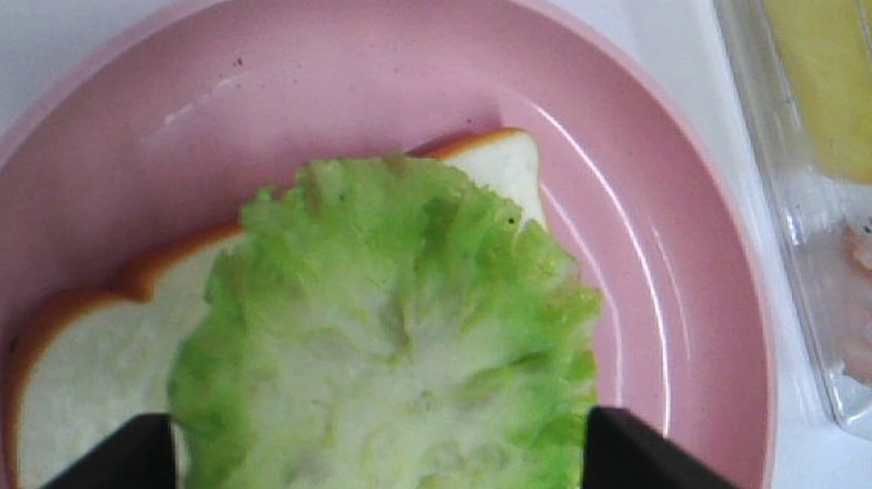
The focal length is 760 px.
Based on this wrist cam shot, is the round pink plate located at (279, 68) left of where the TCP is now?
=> Yep
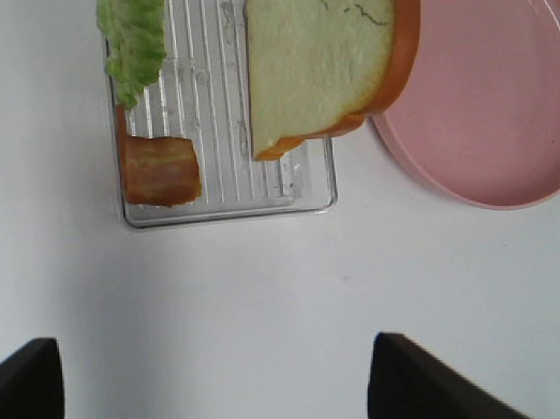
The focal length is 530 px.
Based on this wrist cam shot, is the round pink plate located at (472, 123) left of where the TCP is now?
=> Nope
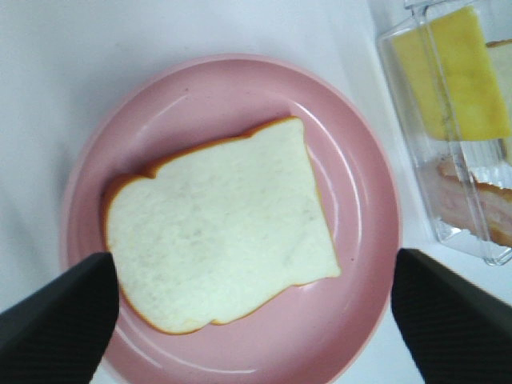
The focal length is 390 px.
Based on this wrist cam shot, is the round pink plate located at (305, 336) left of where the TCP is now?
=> Nope
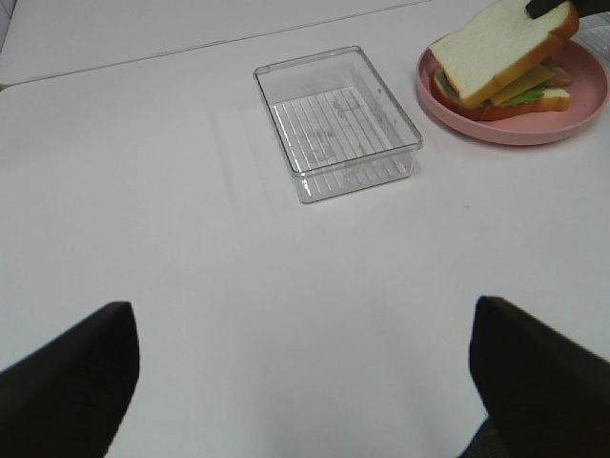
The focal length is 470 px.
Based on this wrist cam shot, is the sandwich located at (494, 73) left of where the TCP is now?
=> Nope
